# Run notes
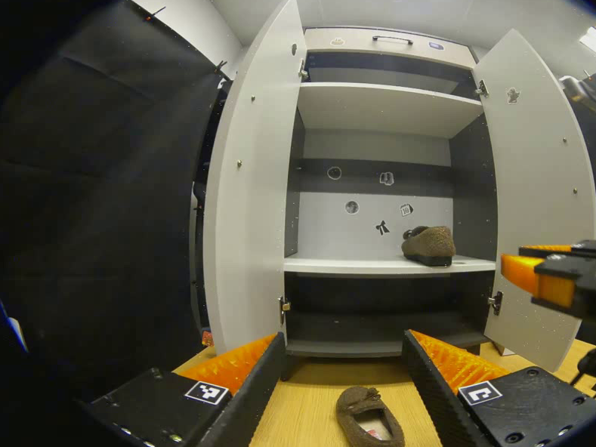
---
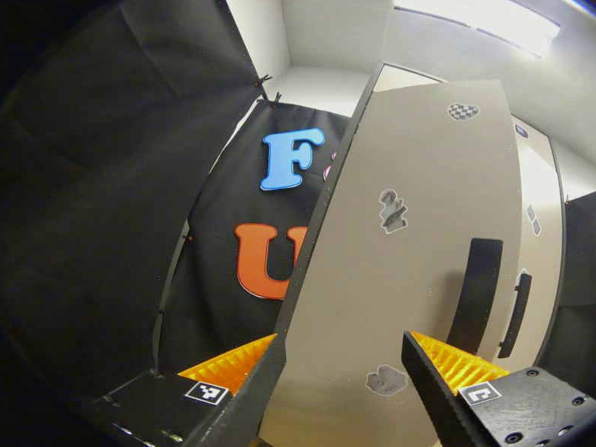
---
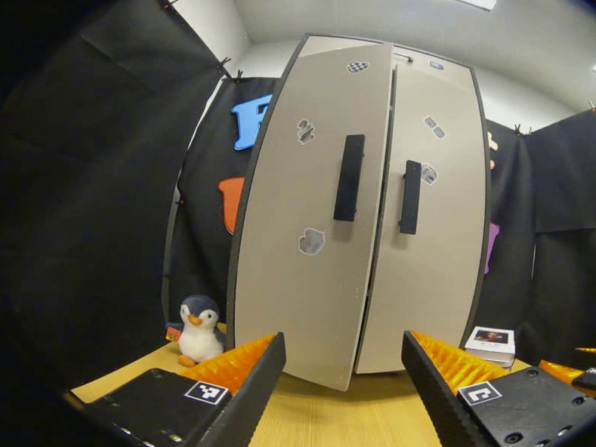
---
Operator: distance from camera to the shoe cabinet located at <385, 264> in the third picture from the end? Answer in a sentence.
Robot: It's roughly 429 millimeters from the lens.
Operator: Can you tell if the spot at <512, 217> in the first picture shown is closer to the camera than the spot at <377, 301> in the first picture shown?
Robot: yes
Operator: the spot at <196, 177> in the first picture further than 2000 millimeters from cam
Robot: no
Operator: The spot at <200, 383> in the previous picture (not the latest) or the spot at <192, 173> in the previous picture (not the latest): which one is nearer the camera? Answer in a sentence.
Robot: The spot at <200, 383> in the previous picture (not the latest) is the nearer one.
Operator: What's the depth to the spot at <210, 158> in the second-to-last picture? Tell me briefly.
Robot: Estimated at 910 millimeters.
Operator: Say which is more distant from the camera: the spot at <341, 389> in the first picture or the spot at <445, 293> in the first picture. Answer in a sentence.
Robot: The more distant is the spot at <445, 293> in the first picture.
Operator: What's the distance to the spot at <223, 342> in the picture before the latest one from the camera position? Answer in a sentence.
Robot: The camera is 784 millimeters from the spot at <223, 342> in the picture before the latest one.
